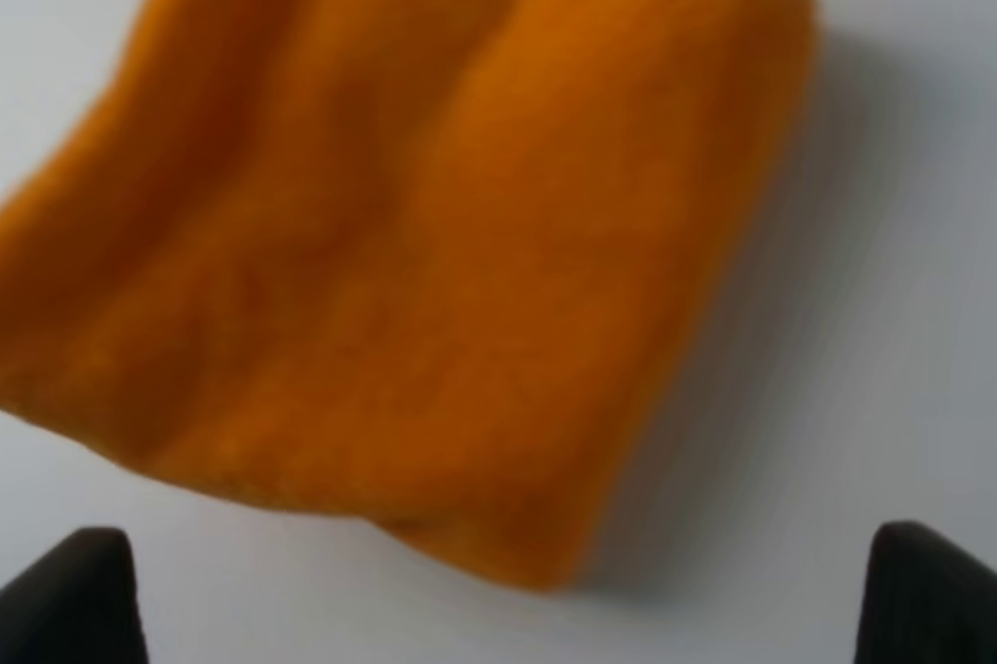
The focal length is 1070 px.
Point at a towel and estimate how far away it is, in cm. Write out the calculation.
Pixel: (373, 249)
Opposite edges: (118, 66), (697, 324)
Size in pixels = sqrt((697 - 118)^2 + (324 - 66)^2) = 634 px
Actual size: about 16.6 cm
Distance = focal length * actual size / size in pixels = 1070 * 16.6 / 634 = 28.0 cm
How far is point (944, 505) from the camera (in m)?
0.267
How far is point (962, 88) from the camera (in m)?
0.284
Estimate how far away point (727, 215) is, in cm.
26.4
